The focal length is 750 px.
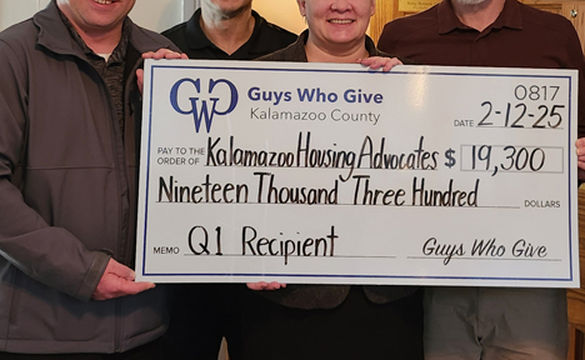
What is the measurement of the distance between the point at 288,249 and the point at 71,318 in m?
0.48

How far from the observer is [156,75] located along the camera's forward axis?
164 cm

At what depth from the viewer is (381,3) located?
531 centimetres

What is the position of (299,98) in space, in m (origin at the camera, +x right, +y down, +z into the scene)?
(0.02, -0.18, 1.64)

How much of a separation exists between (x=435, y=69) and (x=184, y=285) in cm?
100

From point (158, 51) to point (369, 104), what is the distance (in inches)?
19.2

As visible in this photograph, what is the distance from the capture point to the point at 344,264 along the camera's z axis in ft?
5.36

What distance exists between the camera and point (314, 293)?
1631 millimetres

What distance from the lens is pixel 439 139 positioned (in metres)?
1.64

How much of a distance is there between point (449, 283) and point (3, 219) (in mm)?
935

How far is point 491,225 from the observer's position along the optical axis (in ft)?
5.39

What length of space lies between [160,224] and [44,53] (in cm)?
45

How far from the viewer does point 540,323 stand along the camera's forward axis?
173cm

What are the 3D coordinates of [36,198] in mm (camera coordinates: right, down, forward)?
(-543, 35, 1657)

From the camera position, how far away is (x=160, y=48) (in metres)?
1.76

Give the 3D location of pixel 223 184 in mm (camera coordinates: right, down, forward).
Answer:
(-148, 7, 1648)

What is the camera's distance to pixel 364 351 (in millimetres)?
1635

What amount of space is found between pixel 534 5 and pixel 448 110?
3.91 ft
